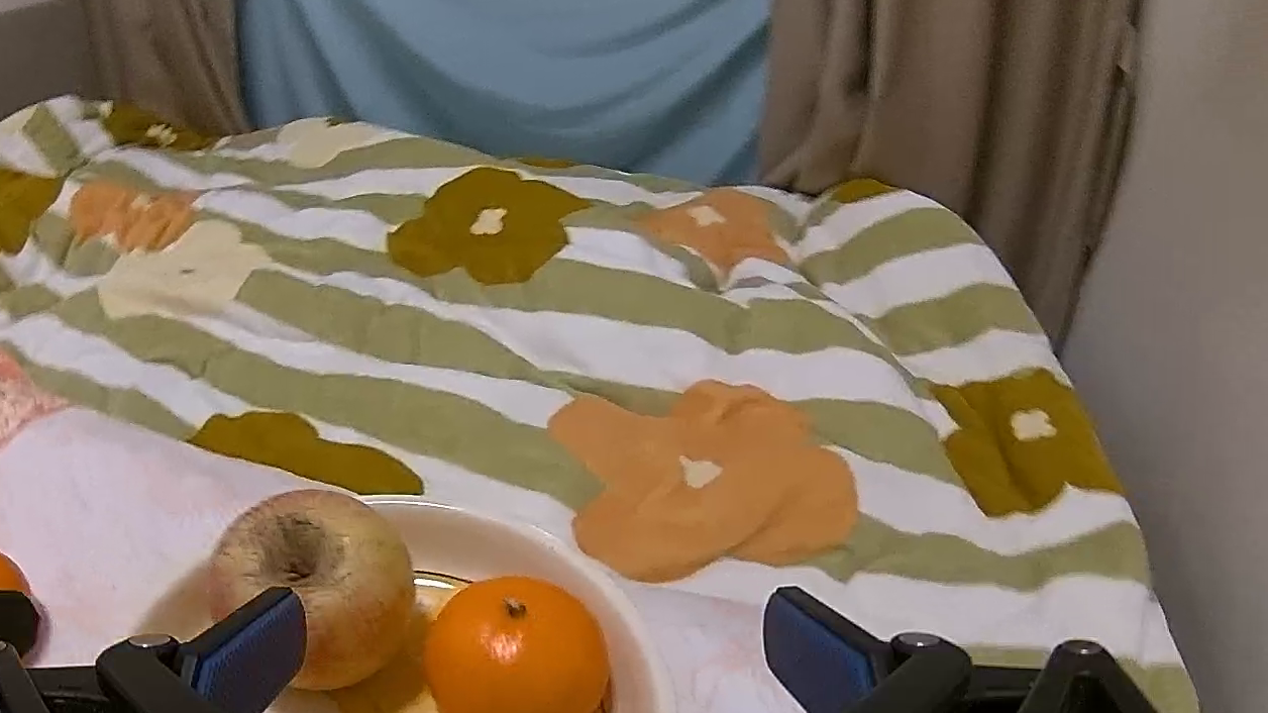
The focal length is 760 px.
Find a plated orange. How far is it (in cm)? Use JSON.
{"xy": [517, 663], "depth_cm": 22.6}
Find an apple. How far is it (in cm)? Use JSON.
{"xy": [317, 585], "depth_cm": 23.2}
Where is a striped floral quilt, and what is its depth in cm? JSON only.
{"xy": [519, 342], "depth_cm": 78.6}
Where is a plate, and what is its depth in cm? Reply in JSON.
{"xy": [645, 686], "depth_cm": 23.8}
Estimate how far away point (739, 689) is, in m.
0.268
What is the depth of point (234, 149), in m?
1.333
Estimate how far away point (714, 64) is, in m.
1.263
